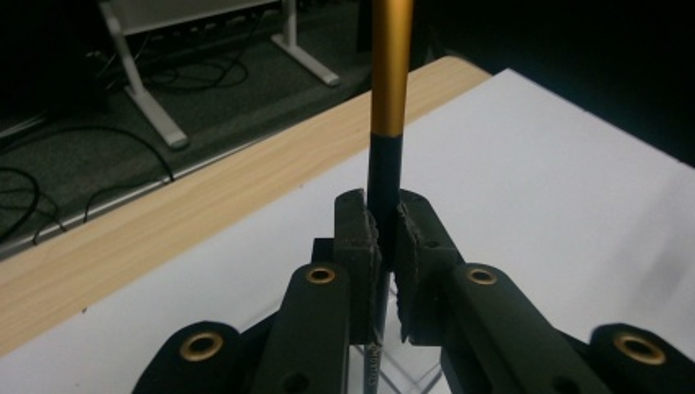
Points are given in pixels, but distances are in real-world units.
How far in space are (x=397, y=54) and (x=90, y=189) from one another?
136.2cm

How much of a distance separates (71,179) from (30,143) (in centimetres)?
24.8

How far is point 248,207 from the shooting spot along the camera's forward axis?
360mm

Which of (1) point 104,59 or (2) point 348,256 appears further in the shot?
(1) point 104,59

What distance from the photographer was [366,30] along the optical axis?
157.8 centimetres

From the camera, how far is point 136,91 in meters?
1.381

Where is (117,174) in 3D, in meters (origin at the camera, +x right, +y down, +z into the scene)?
(-0.778, -0.076, 1.193)

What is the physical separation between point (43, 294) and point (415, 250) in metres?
0.338

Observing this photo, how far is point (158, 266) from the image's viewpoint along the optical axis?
12.22 inches

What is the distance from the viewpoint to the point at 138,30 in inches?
52.04

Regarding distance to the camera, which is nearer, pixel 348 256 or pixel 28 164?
pixel 348 256

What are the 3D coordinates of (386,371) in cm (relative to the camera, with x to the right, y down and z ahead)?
(2.7, 12.4, 25.2)

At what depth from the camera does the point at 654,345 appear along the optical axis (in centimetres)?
5.5

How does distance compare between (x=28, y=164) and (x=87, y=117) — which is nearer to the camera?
(x=28, y=164)

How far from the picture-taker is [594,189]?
396 mm

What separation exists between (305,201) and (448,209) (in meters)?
0.142

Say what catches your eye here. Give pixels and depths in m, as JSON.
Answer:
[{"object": "brush", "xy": [386, 148], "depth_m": 0.087}]

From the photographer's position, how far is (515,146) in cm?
42.9
